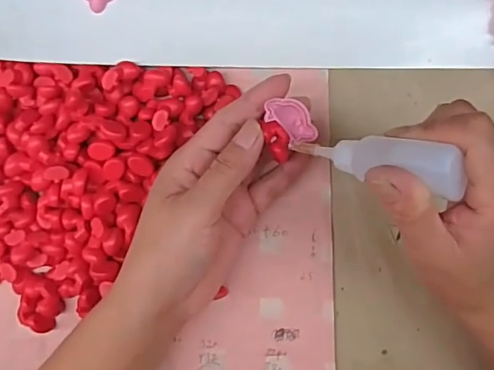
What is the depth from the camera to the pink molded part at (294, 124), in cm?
29.6
